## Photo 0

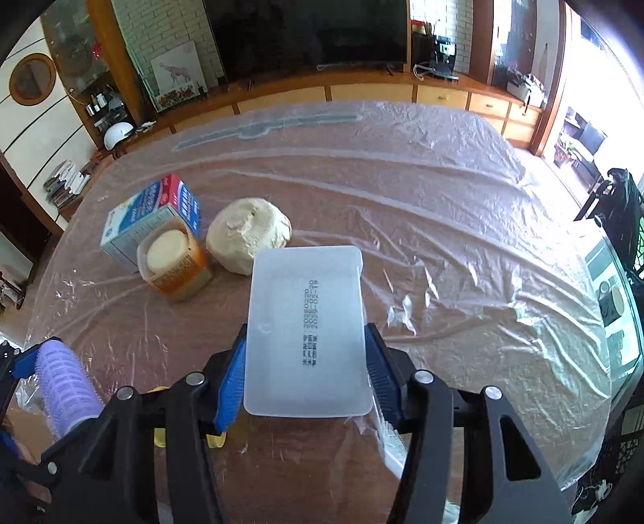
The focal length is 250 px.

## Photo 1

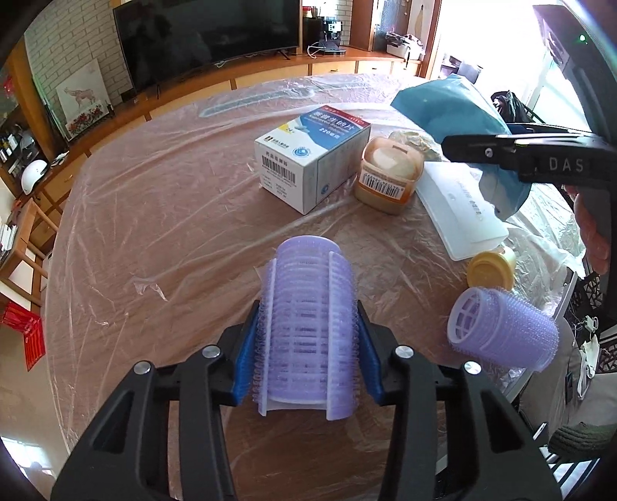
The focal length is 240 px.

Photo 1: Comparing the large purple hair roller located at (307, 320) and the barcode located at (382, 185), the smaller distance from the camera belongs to the large purple hair roller.
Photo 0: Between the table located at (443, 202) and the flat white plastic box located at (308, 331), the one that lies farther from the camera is the table.
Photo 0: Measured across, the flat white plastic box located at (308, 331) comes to 5 centimeters.
